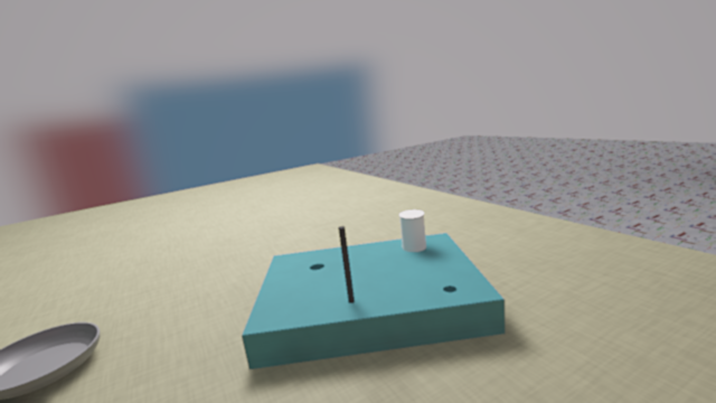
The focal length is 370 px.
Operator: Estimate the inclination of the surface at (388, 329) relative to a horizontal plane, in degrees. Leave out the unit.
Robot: 90
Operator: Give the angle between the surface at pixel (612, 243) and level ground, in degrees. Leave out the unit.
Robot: 0
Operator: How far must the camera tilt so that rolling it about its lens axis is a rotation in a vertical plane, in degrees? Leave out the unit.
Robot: 15
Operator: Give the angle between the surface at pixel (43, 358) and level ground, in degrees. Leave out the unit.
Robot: 0
